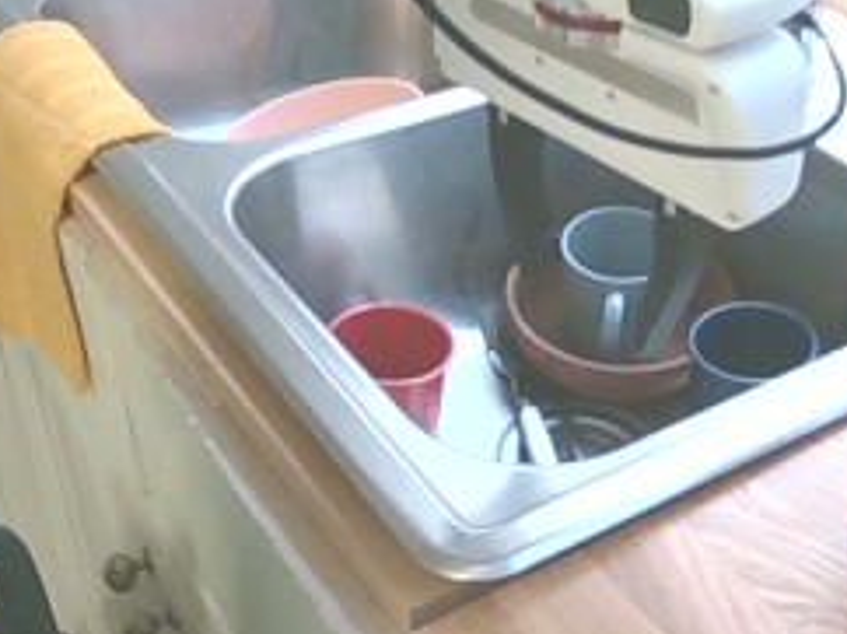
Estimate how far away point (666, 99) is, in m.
0.559
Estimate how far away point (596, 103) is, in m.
0.589
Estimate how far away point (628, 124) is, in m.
0.580
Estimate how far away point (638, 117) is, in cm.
57.4
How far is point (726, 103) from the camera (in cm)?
53.2
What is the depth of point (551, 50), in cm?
59.7
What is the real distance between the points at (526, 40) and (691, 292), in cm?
13.5
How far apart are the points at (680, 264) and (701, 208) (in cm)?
3.2
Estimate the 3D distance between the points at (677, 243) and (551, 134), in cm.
9.7
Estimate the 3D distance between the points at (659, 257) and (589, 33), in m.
0.107
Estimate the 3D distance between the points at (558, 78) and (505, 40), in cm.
3.4
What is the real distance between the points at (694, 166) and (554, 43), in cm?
8.7
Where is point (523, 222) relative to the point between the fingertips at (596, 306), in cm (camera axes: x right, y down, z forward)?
-3.6, -4.1, -0.3
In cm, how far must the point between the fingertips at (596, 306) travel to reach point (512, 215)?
6.1
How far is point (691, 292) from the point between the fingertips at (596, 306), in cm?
6.2
